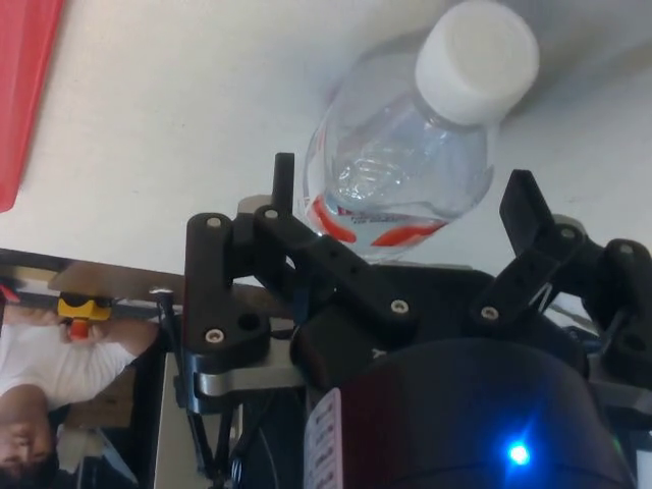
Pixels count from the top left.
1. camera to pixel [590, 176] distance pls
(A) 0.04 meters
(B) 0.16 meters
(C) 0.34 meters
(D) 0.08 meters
C
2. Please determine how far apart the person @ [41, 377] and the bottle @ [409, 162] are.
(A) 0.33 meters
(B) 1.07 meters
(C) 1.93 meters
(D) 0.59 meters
C
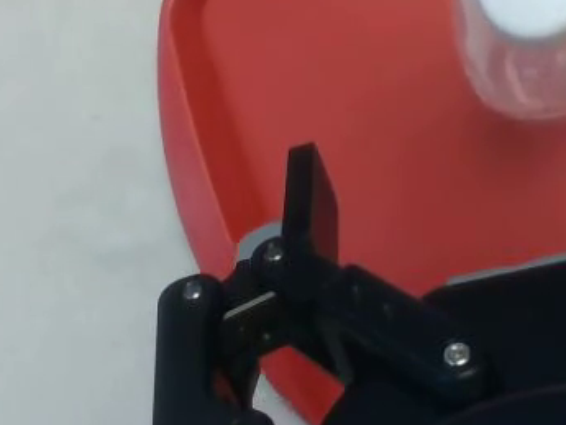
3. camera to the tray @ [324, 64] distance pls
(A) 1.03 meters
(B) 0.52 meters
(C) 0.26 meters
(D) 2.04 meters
B
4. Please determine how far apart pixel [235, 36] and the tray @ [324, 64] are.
0.05 meters.
